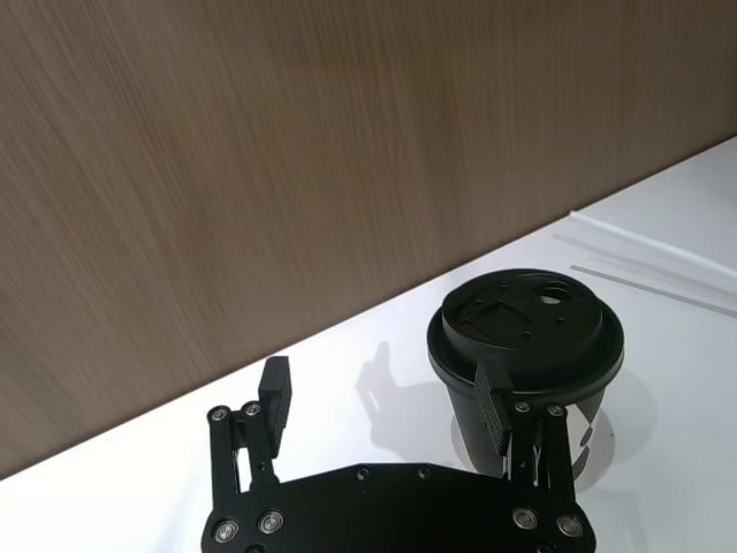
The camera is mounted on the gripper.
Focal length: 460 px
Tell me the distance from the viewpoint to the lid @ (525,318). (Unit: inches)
Its depth is about 8.0 in.

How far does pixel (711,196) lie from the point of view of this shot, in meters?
Estimated at 0.479 m.

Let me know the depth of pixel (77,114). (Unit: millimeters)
The depth is 278 mm.

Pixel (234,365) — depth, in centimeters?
39.4 cm, roughly.

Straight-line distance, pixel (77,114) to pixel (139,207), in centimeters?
The distance is about 6.7 cm.

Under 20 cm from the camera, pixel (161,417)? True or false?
False.

